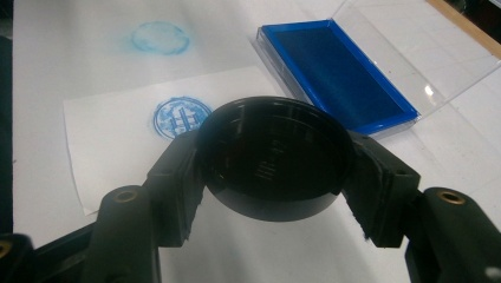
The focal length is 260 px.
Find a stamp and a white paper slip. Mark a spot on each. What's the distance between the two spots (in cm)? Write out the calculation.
Stamp: at (181, 113), depth ≈ 18.4 cm
White paper slip: at (124, 124), depth ≈ 17.1 cm
Difference in the image plane ≈ 3.5 cm
Depth difference = 18.4 − 17.1 = 1.3 cm
Distance = √(difference in the image plane² + depth difference²) = √(3.5² + 1.3²) = 3.7 cm
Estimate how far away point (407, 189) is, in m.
0.07
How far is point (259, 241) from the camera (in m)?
0.15
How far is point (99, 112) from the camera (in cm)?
17.2
